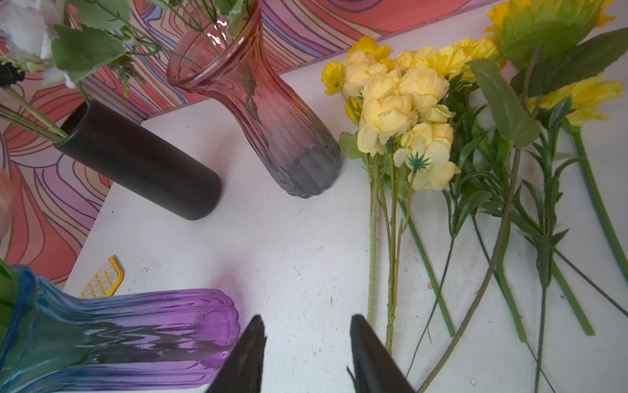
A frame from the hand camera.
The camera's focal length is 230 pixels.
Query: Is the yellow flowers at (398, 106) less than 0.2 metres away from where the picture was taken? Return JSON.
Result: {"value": false}
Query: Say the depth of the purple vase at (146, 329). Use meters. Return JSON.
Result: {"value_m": 0.223}
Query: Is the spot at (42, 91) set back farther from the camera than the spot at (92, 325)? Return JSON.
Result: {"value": true}
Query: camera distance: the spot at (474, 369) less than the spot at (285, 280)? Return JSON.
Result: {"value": true}
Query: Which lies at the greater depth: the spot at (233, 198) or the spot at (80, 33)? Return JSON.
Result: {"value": "spot at (233, 198)"}
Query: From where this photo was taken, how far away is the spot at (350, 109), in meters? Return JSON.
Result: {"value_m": 0.351}
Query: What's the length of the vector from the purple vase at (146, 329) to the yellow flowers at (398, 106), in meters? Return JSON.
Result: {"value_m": 0.325}
